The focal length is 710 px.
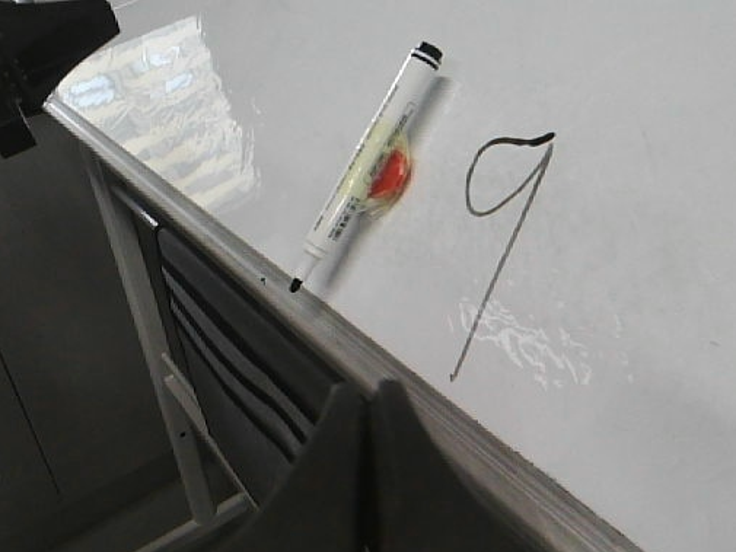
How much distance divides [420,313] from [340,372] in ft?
0.177

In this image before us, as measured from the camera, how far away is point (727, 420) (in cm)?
22.4

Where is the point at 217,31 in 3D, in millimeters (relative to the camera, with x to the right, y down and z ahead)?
(-117, -190, 548)

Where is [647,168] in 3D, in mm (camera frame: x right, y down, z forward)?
(104, -40, 265)

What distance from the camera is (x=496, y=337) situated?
29.2 centimetres

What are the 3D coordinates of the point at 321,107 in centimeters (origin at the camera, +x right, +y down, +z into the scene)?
(-2.8, -10.1, 42.2)

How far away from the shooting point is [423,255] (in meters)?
0.332

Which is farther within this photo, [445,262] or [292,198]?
[292,198]

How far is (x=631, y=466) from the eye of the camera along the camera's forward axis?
0.241 meters

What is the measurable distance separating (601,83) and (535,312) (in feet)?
0.318

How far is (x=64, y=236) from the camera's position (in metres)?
1.064

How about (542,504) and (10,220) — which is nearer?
(542,504)

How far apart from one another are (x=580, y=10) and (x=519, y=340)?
0.145 metres

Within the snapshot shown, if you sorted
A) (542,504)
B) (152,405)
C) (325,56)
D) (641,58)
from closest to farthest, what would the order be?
(542,504) < (641,58) < (325,56) < (152,405)

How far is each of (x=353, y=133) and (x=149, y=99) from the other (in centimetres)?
28.8

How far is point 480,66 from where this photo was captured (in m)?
0.339

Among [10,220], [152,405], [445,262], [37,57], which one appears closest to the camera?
[445,262]

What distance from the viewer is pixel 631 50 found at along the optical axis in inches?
11.10

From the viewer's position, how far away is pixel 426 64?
0.336 m

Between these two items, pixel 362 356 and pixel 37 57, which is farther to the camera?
pixel 37 57

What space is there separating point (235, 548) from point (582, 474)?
0.205 meters

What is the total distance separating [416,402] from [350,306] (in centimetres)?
7.2

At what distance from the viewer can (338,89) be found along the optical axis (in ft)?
1.358
